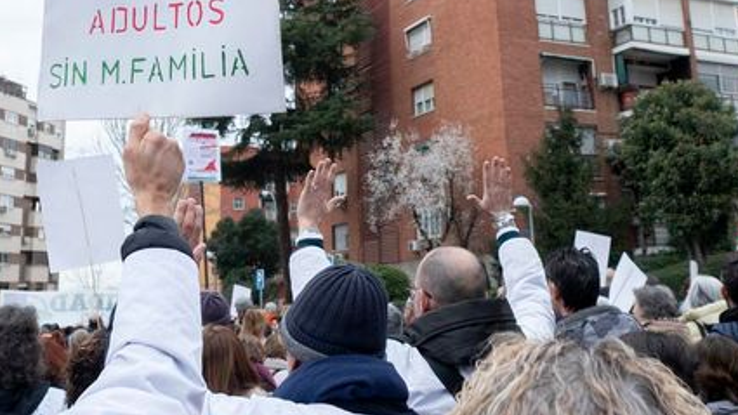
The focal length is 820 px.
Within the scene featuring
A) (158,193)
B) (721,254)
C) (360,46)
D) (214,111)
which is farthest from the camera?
(360,46)

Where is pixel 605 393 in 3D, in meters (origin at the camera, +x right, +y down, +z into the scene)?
(0.36, 0.30, 1.44)

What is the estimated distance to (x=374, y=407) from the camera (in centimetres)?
225

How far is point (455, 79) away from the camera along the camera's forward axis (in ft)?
115

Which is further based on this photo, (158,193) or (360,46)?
(360,46)

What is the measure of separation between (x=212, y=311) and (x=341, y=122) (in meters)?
30.6

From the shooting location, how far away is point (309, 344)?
7.79 ft

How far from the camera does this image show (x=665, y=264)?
3249 cm

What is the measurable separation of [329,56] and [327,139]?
373cm

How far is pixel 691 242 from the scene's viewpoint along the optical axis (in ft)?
107

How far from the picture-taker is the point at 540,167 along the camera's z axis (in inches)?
1267

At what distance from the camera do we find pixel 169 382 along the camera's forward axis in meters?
1.35

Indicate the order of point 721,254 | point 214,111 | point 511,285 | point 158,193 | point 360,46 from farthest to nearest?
point 360,46
point 721,254
point 511,285
point 214,111
point 158,193

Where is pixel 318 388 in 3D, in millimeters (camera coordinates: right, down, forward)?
(-144, 486, 2219)

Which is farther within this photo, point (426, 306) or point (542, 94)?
point (542, 94)

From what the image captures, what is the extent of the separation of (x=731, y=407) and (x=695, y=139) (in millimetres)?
29498

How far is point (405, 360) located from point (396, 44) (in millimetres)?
35402

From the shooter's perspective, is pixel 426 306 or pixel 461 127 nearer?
pixel 426 306

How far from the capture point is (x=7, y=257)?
58.2 m

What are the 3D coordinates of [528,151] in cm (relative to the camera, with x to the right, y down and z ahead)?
(565, -207, 3301)

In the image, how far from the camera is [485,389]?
1518 mm

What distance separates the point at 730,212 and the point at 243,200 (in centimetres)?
3931

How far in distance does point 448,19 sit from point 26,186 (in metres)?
40.1
